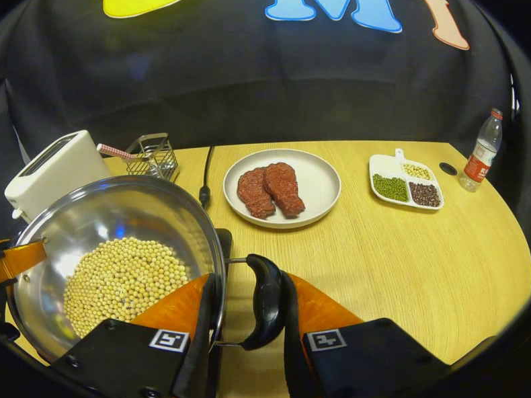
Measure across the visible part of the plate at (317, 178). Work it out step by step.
True span ≈ 20.7 cm
Edge pixels: (224, 188), (340, 188)
Span in the image = 340 - 224 = 116 px
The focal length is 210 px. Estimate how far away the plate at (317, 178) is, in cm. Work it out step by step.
Depth = focal length * true span / span in the image = 210 * 20.7 / 116 = 37.5 cm
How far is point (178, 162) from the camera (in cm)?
50.3
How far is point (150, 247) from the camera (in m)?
0.206
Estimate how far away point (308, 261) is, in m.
0.275
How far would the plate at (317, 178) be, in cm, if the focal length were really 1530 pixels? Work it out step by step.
Depth = focal length * true span / span in the image = 1530 * 20.7 / 116 = 273.0 cm
